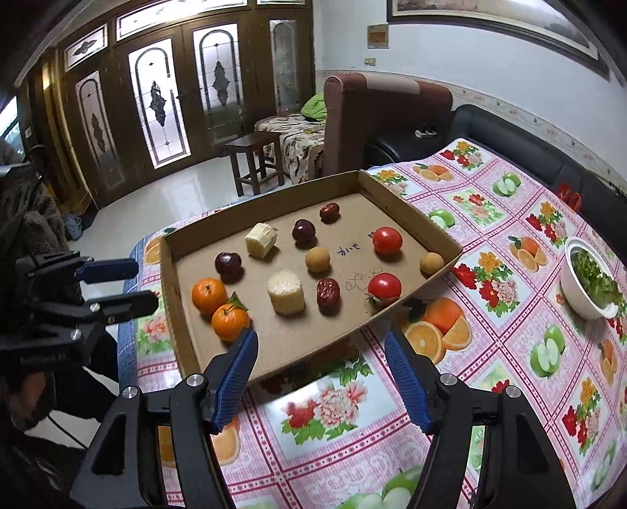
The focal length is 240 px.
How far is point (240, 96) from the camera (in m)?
2.266
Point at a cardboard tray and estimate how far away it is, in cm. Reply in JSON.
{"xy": [368, 205], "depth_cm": 34.5}
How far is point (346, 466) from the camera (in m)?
0.137
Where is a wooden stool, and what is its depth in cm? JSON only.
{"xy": [253, 143], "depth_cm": 152.6}
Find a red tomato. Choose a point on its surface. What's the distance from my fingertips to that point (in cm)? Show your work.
Where the fingertips would meet: pixel (322, 335), depth ≈ 12.9 cm
Red tomato: pixel (386, 239), depth ≈ 26.0 cm
Ahead = object depth - fingertip depth = 26.0 - 12.9 = 13.1 cm
Right of the fingertips ≈ 7.3 cm
Down from the fingertips ≈ -7.0 cm
Total distance = sqrt(ahead^2 + right^2 + down^2) = sqrt(13.1^2 + 7.3^2 + (-7.0)^2) = 16.5 cm
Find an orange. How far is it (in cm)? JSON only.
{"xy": [443, 311], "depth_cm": 22.9}
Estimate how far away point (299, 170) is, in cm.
177.4
